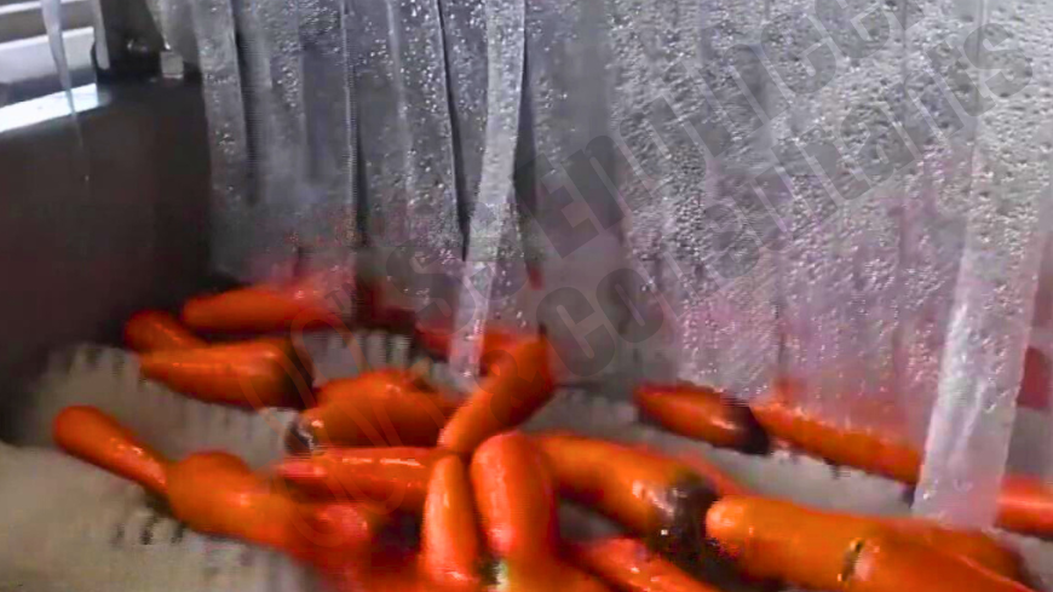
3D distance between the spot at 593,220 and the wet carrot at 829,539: 0.29 m.
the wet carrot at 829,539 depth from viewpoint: 1.04 m.
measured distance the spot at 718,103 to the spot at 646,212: 0.09 m.
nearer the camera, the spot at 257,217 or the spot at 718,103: The spot at 718,103.
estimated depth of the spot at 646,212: 1.21 m.
